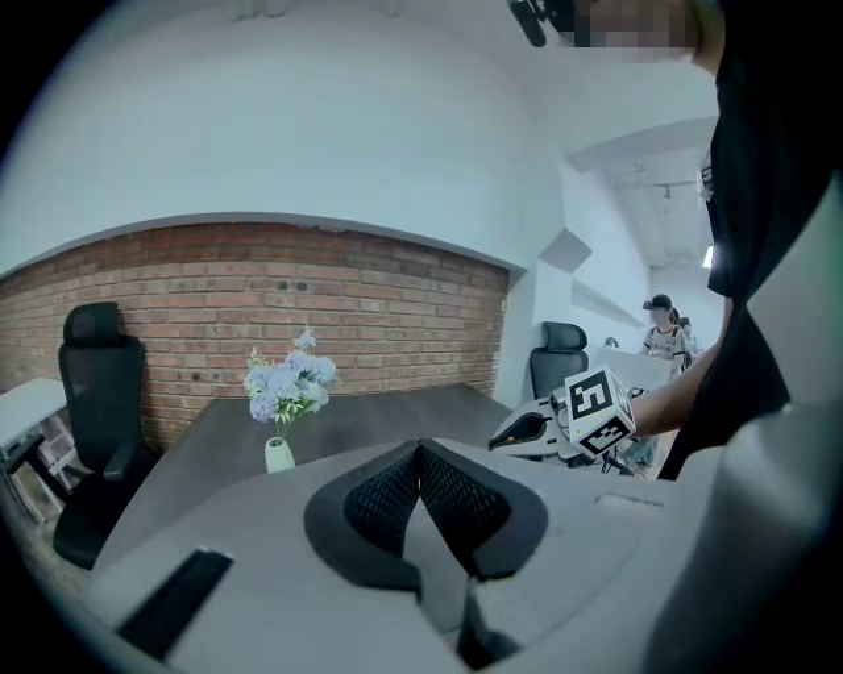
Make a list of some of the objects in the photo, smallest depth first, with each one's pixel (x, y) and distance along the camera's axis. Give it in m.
- blue artificial flower bouquet: [287, 390]; 0.254 m
- pale green vase: [279, 457]; 0.300 m
- black office chair: [563, 356]; 0.954 m

